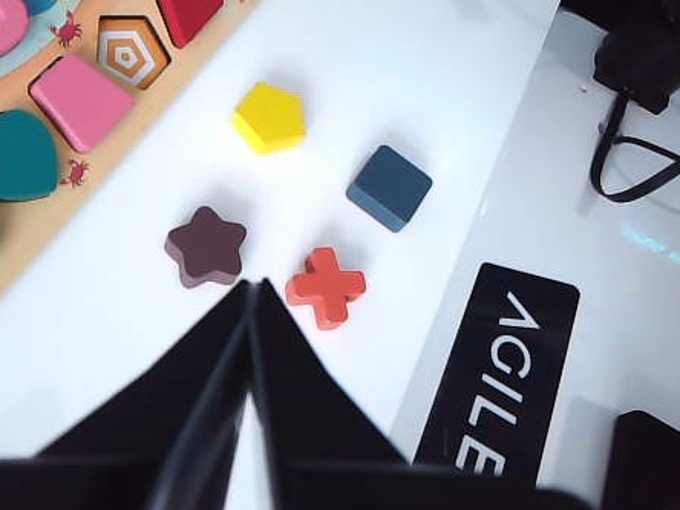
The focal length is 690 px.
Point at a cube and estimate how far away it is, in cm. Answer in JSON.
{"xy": [389, 187], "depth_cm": 34.3}
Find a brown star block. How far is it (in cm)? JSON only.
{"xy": [205, 244], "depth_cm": 30.1}
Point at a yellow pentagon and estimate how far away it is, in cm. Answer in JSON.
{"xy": [267, 118], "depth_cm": 34.1}
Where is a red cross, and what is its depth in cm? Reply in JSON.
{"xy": [328, 287], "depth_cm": 31.1}
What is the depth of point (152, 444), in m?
0.069
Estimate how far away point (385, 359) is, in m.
0.317
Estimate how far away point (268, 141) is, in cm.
33.5
